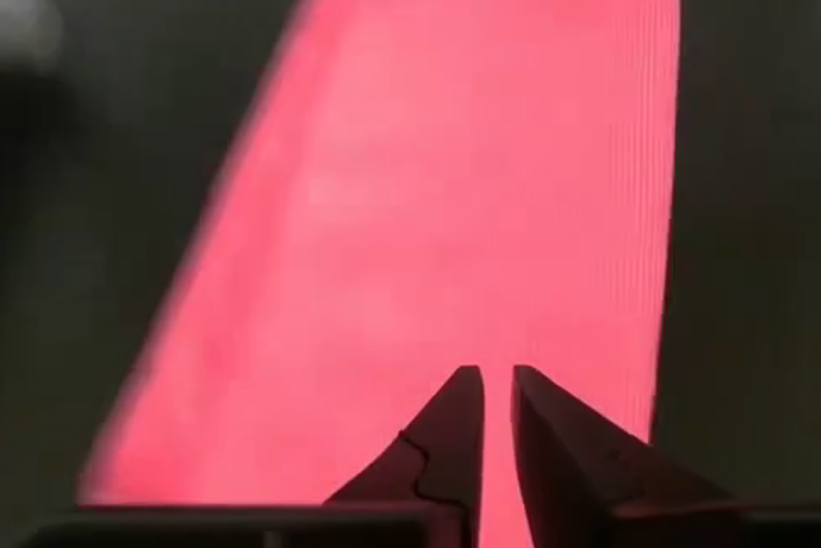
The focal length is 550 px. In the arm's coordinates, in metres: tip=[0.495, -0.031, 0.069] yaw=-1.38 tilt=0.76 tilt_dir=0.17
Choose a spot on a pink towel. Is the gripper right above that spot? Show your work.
Pink towel: pixel (431, 240)
Spot straight below the gripper: (477, 448)
Gap right in the image ≈ -0.015 m
Gap up in the image ≈ 0.073 m
Image right, in the arm's axes = (cos(yaw), sin(yaw)) = (cos(-1.38), sin(-1.38)) = (0.190, -0.982)
Image up, in the arm's axes = (-sin(yaw), cos(yaw)) = (0.982, 0.190)
Move = gap right × image right + gap up × image up = -0.015 × (0.190, -0.982) + 0.073 × (0.982, 0.190) = (0.069, 0.029) m
New position = tip + move = (0.495, -0.031) + (0.069, 0.029) = (0.564, -0.002) m
Distance to move = √(0.069² + 0.029²) = 0.075 m
Lined up (within 0.02 m)? 0.075 ≥ 0.02, so no
